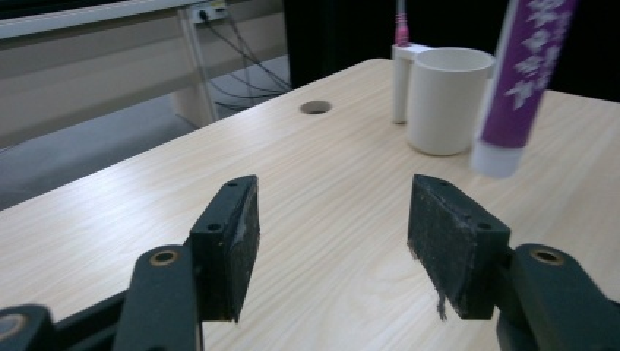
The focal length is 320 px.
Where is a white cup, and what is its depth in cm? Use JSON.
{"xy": [448, 100], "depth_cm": 31.0}
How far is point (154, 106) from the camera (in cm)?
220.6
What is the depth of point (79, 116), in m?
1.27
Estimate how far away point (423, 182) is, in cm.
9.8
